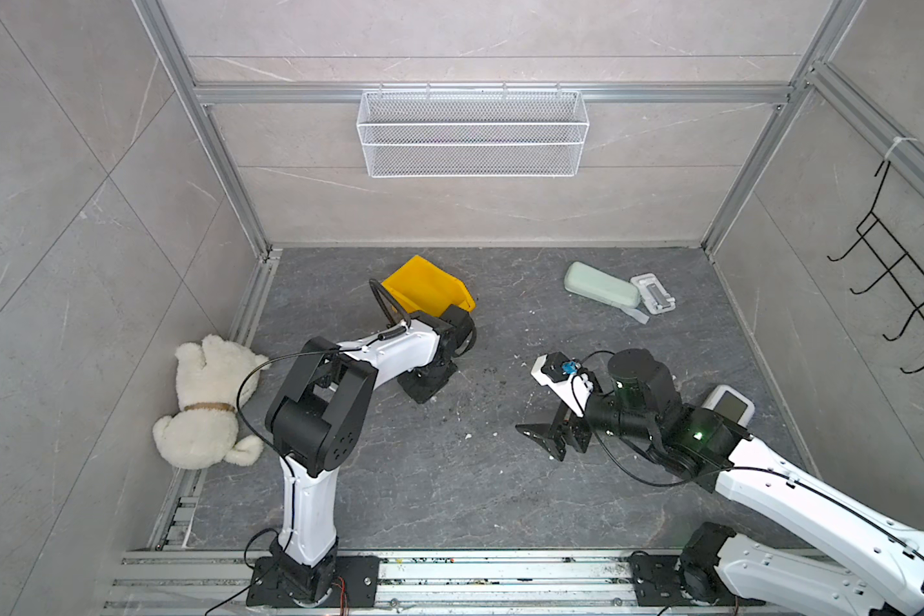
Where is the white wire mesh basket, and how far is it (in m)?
(393, 141), 0.958 m
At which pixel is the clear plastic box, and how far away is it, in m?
(657, 298), 1.110 m
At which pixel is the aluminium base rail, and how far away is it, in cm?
(168, 600), 73.6 cm
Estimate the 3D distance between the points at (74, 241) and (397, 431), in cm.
60.3
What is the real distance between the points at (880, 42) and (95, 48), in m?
1.248
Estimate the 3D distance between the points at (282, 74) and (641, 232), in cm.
93.0
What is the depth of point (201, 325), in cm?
100.9
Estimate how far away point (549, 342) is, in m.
1.049
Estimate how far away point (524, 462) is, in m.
0.877
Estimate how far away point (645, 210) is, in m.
1.195
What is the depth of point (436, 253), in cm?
122.0
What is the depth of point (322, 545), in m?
0.642
